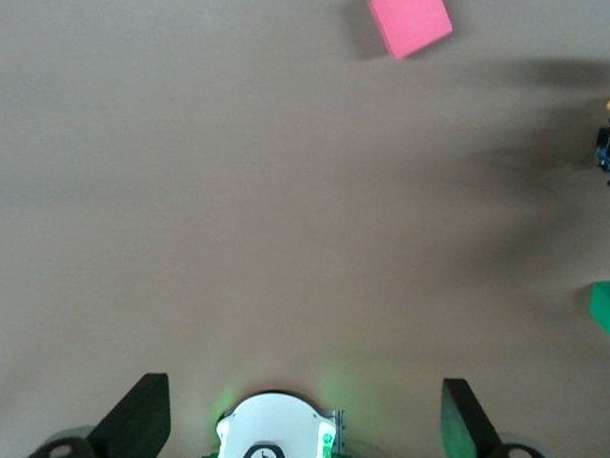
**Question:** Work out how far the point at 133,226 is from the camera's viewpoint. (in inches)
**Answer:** about 24.0in

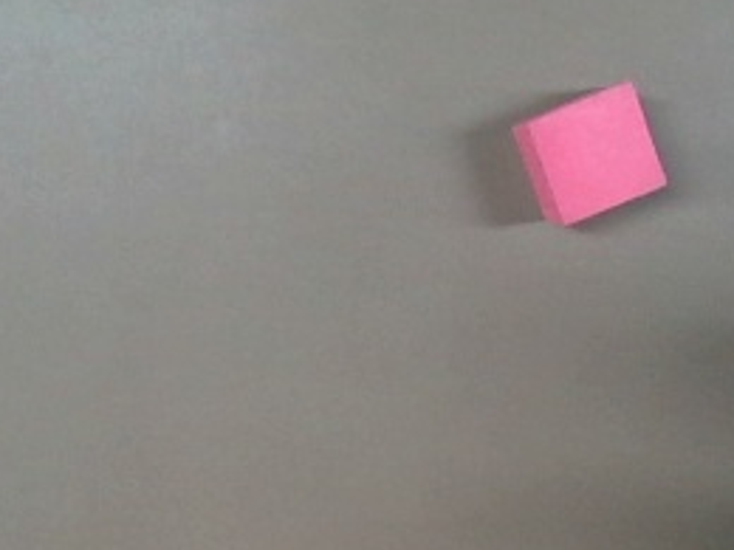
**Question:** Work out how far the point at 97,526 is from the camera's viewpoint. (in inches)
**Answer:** about 26.5in

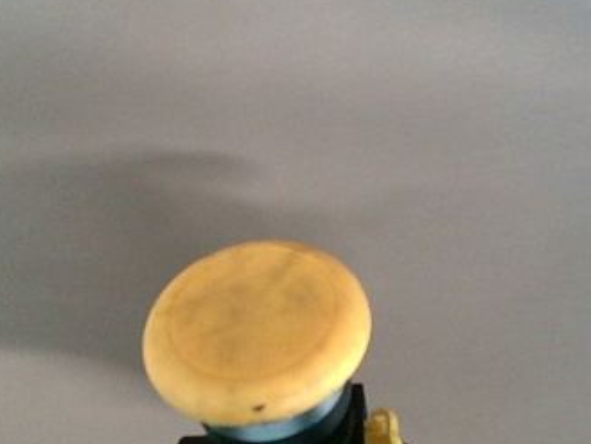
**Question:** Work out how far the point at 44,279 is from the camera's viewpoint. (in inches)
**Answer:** about 7.3in

